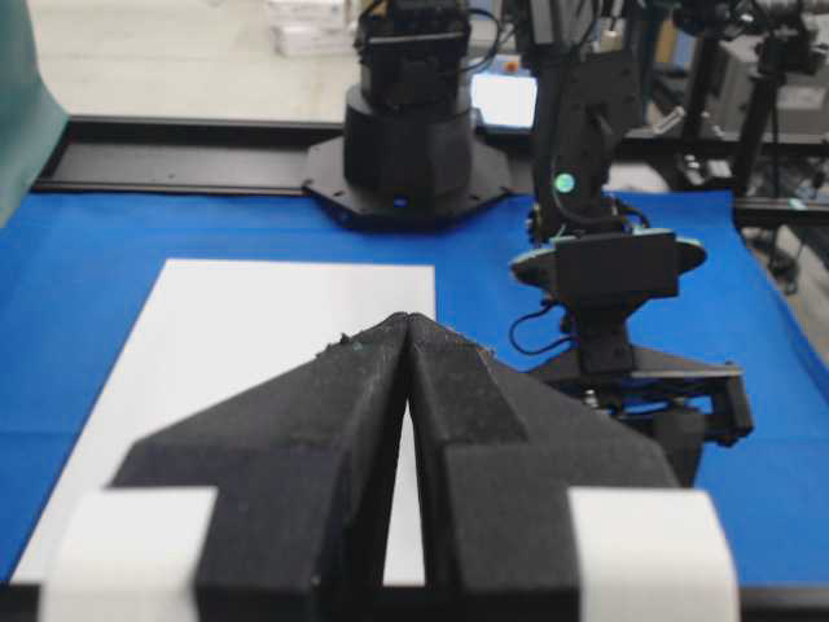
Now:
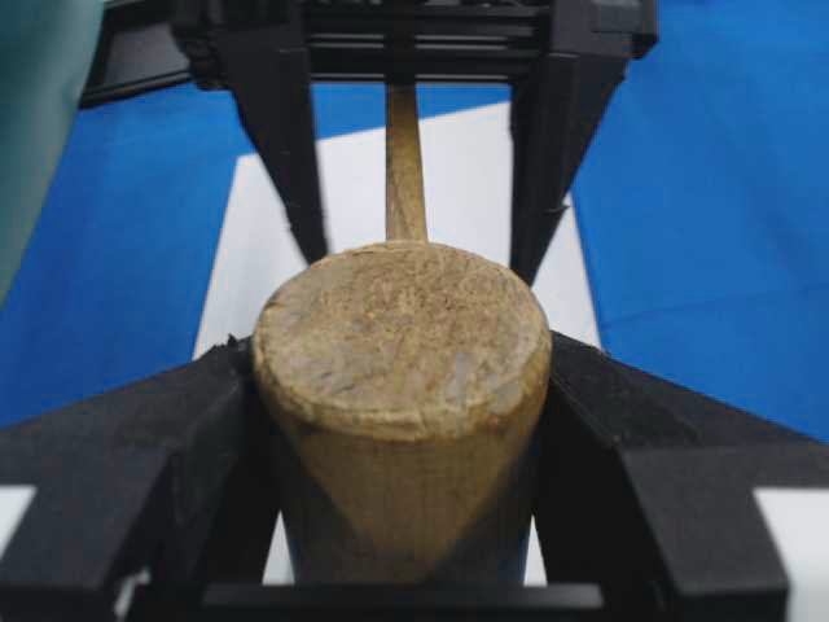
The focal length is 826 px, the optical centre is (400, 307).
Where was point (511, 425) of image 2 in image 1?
moved
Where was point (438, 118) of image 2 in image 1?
[339, 264]
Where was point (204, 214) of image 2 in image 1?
[127, 297]
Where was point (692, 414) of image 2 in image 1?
on the gripper
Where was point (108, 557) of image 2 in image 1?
on the gripper
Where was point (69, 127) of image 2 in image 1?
[16, 206]
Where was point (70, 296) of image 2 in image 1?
out of view
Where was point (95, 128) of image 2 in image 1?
[39, 212]
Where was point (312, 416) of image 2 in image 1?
moved
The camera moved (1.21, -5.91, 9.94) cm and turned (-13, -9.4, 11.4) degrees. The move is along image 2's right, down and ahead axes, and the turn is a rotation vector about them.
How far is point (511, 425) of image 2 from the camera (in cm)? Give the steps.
In image 1: it moved, so can't triangulate
Depth by eye ≈ 10.3 cm
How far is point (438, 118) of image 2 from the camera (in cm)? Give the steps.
In image 1: (339, 264)
Lens distortion: small
Corrected for the turn = (339, 264) rotated by (13, 9.4, -11.4) degrees = (448, 71)
Disparity in y = 71 - 118 = -47 px
Pixels from centre = 71 - 307 = -236 px
Depth = (focal length · move down - pixels from centre · move ahead) / disparity = (826 · (-5.91) - (-236) · 9.94) / (-47) = (-4881.66 - (-2345.84)) / (-47) = -2535.82 / (-47) = 54.0 cm
